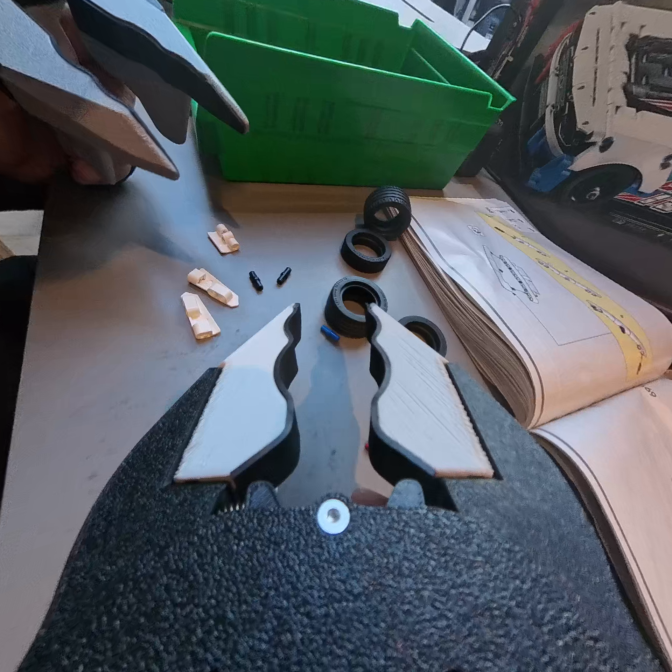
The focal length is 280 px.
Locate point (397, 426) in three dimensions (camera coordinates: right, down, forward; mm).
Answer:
(16, 24, 74)

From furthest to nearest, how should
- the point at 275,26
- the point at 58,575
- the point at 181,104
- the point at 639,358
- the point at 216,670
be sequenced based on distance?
the point at 275,26 → the point at 639,358 → the point at 181,104 → the point at 58,575 → the point at 216,670

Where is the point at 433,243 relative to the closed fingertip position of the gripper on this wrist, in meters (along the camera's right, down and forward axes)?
(0.091, -0.072, 0.109)

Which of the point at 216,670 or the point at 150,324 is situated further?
the point at 150,324

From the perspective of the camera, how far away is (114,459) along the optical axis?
137mm

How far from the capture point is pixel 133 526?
54 mm

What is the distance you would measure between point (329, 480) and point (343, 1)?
478mm

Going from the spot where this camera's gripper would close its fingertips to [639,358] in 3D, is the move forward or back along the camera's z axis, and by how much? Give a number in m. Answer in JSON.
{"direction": "forward", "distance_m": 0.076}

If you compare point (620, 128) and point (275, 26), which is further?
point (275, 26)

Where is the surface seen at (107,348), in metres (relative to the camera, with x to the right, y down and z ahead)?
(-0.131, 0.007, 0.162)

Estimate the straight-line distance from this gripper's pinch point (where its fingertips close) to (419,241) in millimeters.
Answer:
155

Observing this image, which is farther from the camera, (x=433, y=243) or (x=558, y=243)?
(x=558, y=243)

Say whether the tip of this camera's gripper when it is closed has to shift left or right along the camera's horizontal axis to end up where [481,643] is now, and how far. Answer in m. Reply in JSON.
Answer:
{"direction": "right", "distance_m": 0.020}

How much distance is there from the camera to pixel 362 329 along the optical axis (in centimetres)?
19.9

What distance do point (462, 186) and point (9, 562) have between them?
0.497 m

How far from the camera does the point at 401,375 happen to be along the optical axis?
0.091 m

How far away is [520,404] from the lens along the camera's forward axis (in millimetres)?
194

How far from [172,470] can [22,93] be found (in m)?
0.159

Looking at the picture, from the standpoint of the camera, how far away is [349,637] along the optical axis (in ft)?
0.127

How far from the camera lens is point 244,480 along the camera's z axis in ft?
0.206

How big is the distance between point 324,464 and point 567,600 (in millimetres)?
129

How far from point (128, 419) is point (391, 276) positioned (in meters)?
0.215

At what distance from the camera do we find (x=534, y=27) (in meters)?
0.337

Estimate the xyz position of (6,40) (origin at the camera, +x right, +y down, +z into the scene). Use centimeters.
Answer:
(-12.7, -11.4, 10.9)

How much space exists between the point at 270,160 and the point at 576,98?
1.144ft

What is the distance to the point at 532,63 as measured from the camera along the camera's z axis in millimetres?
347

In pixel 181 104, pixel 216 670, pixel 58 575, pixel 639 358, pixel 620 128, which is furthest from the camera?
pixel 620 128
